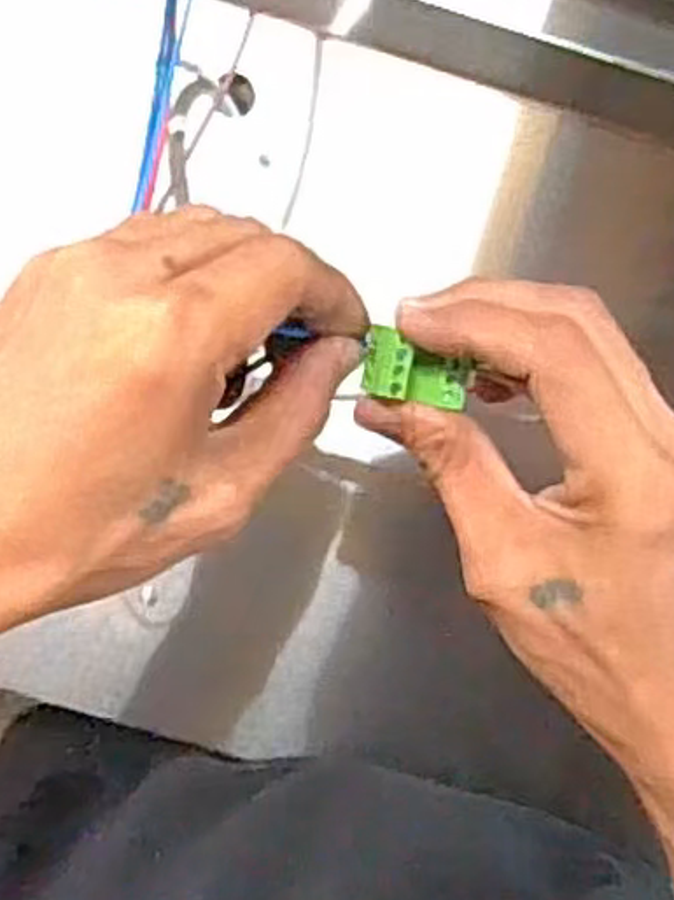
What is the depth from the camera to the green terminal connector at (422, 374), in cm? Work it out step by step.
Edges: (361, 358), (471, 380)
True size across the view ≈ 3.3 cm
Size in pixels = √((471 − 361)² + (380 − 358)²) = 112 px
Focal length ≈ 1130 px
Depth = focal length × true size ÷ size in pixels = 1130 × 3.3 ÷ 112 = 33.3 cm
